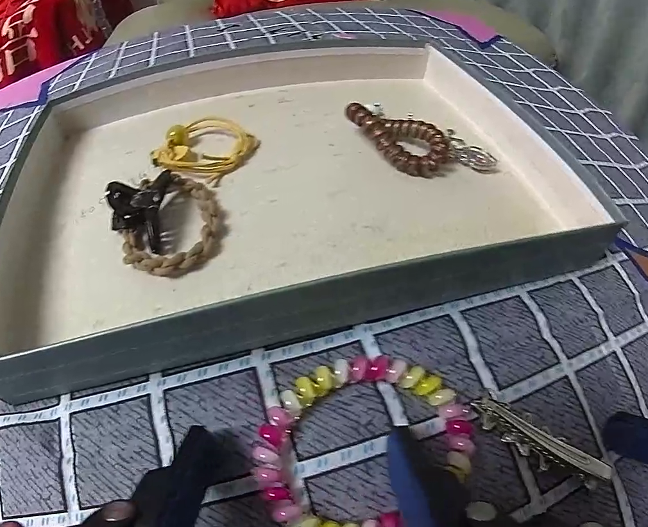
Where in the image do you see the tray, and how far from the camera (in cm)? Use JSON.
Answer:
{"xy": [296, 318], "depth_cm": 13.0}

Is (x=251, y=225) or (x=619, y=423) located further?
(x=251, y=225)

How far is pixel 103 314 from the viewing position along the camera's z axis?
14.4 cm

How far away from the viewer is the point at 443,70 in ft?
0.906

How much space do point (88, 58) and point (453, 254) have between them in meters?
0.475

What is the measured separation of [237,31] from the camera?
0.384 m

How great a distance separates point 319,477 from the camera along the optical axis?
111 millimetres

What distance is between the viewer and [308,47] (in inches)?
10.31

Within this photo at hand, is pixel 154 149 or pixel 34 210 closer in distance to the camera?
pixel 34 210

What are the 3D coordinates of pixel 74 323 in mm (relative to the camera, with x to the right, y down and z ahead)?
(-104, 21, 141)

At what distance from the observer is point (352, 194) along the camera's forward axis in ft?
0.635

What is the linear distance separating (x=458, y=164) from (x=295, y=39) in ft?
0.805

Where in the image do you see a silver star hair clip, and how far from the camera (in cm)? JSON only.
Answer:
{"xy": [539, 440], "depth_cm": 11.6}

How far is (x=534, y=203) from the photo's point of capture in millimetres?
207

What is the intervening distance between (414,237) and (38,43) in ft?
2.935

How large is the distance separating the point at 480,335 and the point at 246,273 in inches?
3.87

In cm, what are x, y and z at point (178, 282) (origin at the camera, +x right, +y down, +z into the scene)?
(-5.9, 0.6, 15.5)

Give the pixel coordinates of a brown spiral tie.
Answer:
(401, 138)

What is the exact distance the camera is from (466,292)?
15.5cm

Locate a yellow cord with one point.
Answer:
[206,148]

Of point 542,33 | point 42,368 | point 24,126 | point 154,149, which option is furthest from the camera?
point 542,33
